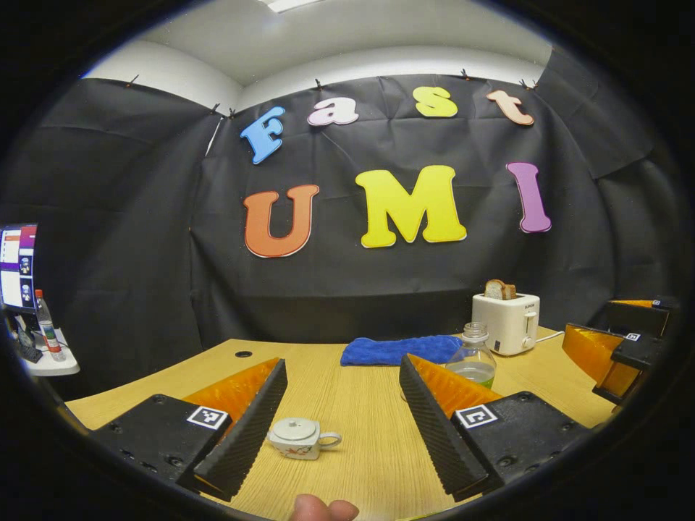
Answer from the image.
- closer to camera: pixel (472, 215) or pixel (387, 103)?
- pixel (472, 215)
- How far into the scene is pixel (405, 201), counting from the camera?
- 70.4cm
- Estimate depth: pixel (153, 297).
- 63.4cm
